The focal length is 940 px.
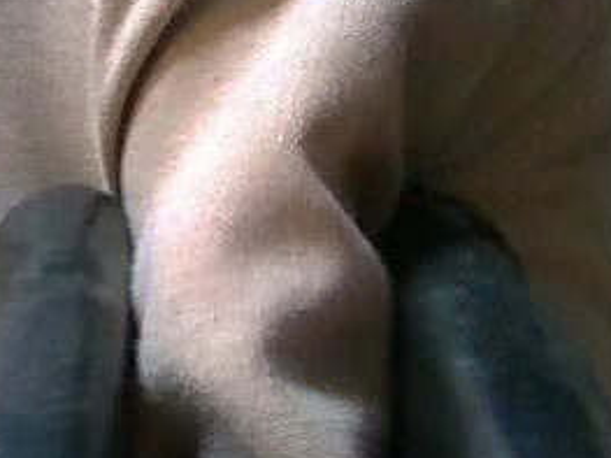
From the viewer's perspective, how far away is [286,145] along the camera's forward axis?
2.75 inches

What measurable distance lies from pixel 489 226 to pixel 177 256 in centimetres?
2.6

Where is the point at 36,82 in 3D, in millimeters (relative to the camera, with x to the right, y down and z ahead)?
(-26, -14, 89)

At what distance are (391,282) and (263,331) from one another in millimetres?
13

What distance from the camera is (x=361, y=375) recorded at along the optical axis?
0.227 feet

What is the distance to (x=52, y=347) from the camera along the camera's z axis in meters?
0.06

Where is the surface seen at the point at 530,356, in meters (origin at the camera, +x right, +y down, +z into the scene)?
(0.015, 0.009, 0.065)

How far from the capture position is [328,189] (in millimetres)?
73

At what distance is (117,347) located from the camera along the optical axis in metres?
0.07

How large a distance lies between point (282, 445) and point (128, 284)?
18mm

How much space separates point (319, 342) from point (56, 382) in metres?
0.02

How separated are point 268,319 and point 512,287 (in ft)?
0.06

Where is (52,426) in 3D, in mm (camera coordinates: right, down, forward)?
(-16, 12, 56)

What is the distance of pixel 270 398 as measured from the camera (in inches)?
2.53

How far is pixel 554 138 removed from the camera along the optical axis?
117mm

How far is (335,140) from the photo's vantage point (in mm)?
72

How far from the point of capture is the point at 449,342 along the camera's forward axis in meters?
0.07
